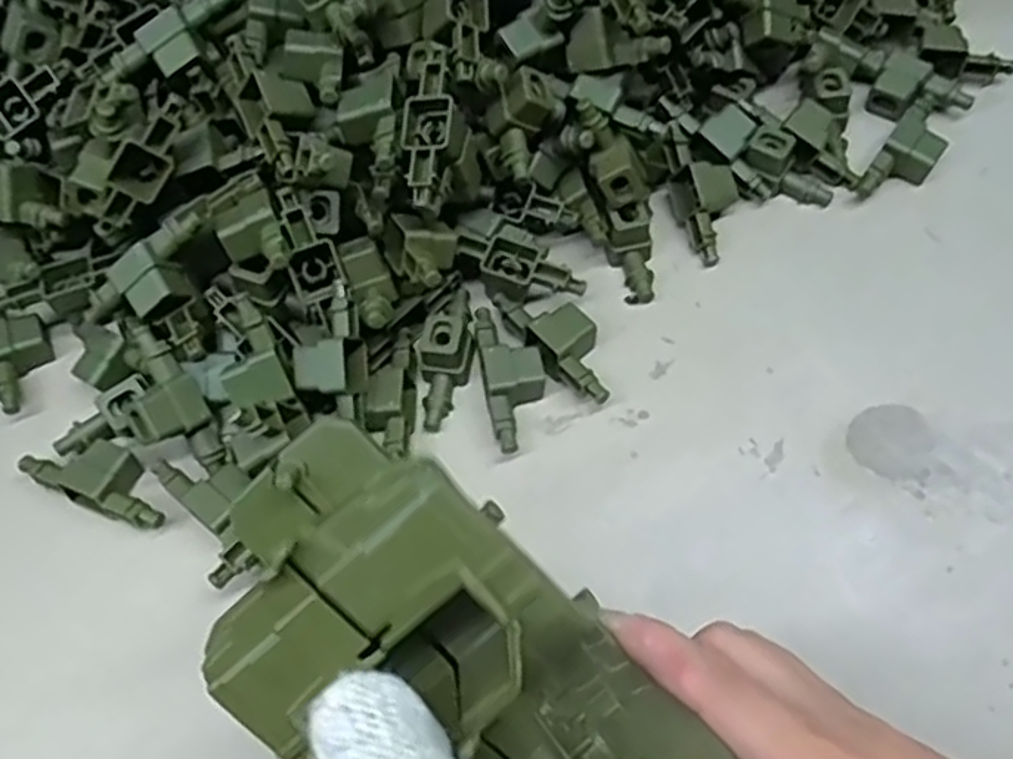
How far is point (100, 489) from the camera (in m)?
0.34
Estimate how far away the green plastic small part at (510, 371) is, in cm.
36.3
